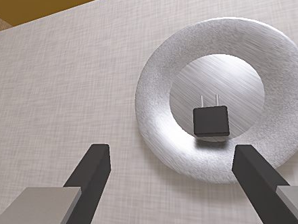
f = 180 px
> What depth does the camera see the plug at (211, 120) at?
roughly 20.6 cm
> Please report how much more distance separates the camera from point (44, 49) than from the plate at (244, 83).
roughly 20.3 cm
> Checking: how far is point (242, 127) from my camera right now?
roughly 21.2 cm
